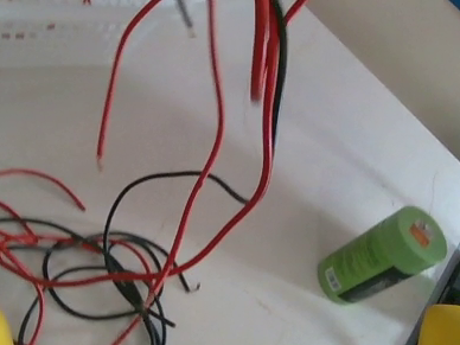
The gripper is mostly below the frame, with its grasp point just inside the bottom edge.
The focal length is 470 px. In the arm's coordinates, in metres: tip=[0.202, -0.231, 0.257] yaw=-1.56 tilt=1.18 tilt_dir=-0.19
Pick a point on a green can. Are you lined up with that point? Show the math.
Green can: at (382, 254)
Spot straight below the gripper: below the image
Error right in the image ≈ 0.226 m
Error up in the image ≈ 0.144 m
Image right, in the arm's axes = (cos(yaw), sin(yaw)) = (cos(-1.56), sin(-1.56)) = (0.011, -1.000)
Image up, in the arm's axes = (-sin(yaw), cos(yaw)) = (1.000, 0.011)
Move = error right × image right + error up × image up = 0.226 × (0.011, -1.000) + 0.144 × (1.000, 0.011) = (0.146, -0.224) m
Target = tip + move = (0.202, -0.231) + (0.146, -0.224) = (0.348, -0.455) m
Length of the move = √(0.146² + (-0.224)²) = 0.267 m
Lined up (within 0.02 m)? 0.267 ≥ 0.02, so no
